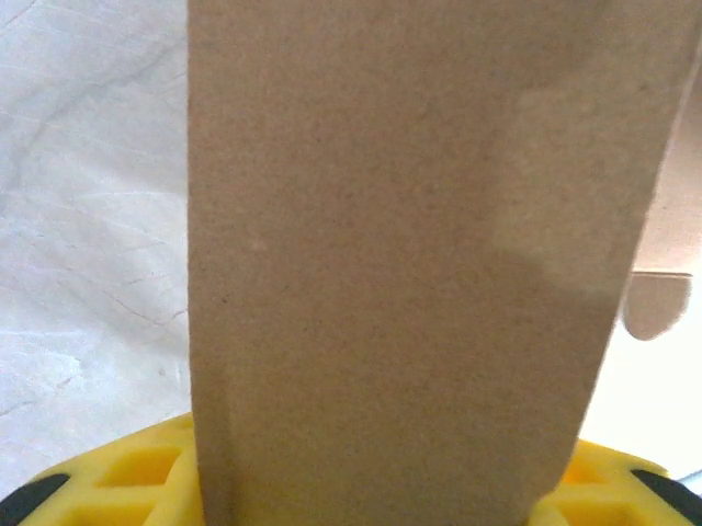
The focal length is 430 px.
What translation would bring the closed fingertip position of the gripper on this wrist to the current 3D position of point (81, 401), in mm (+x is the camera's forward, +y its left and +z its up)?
(144, 147, -41)

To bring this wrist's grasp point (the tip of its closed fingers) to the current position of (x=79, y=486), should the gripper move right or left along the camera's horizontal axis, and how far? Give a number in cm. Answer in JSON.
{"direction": "left", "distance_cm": 3.8}

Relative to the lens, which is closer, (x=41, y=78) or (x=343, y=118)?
(x=343, y=118)

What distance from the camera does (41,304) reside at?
227 mm

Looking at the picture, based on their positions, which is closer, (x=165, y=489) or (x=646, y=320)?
(x=165, y=489)

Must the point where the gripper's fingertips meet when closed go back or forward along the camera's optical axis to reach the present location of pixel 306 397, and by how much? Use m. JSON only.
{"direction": "back", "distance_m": 0.036}

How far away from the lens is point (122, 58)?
0.708 feet

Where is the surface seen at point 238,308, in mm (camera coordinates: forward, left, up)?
(55, 14, -6)

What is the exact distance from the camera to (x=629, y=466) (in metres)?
0.064

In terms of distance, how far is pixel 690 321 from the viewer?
27.6 cm

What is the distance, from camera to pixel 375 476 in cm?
5.8

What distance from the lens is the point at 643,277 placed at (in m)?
0.265

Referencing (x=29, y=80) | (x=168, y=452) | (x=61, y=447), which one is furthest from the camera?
(x=61, y=447)

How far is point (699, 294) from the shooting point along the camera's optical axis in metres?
0.273

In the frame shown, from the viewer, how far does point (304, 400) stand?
5.7 centimetres

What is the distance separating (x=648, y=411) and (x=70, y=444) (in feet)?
1.176

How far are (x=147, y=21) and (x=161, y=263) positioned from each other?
0.123 m

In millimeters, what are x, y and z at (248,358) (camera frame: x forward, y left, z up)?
(57, 13, -12)

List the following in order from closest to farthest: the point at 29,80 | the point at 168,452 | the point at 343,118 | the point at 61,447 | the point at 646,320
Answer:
the point at 343,118, the point at 168,452, the point at 29,80, the point at 61,447, the point at 646,320

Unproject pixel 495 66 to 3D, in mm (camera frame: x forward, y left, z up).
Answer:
(44, -15, 20)

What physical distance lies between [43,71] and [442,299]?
25.0 cm

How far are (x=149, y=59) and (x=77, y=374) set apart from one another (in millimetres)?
173

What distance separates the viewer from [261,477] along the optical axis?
62 millimetres

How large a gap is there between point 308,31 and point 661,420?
0.347 metres

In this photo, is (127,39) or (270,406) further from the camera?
(127,39)

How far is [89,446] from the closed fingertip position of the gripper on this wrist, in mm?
218
